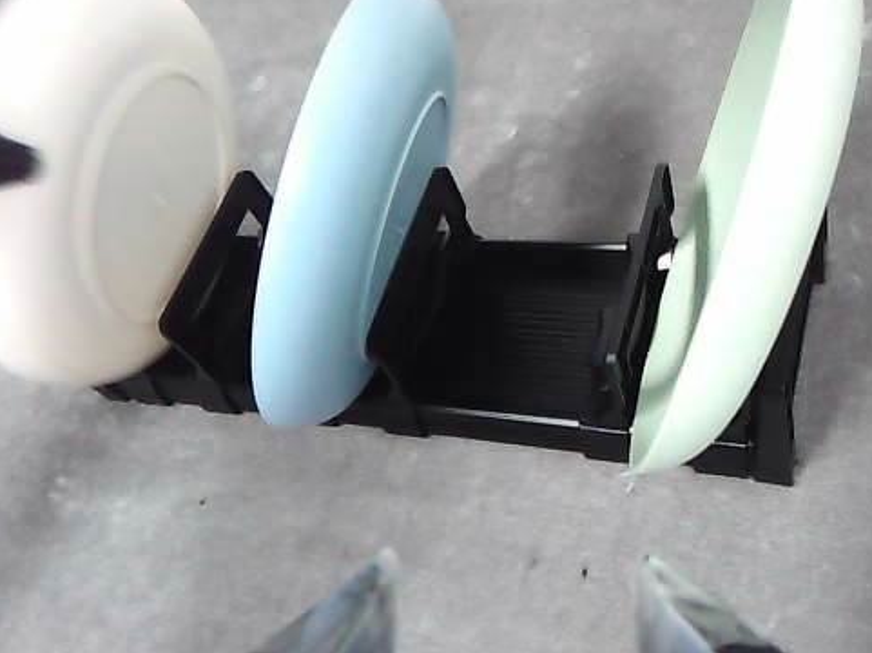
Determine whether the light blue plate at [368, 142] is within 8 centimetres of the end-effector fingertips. no
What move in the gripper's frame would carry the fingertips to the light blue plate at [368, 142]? 5.0 centimetres to the left / 6.0 centimetres up / 18.0 centimetres forward
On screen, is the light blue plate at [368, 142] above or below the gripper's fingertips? above
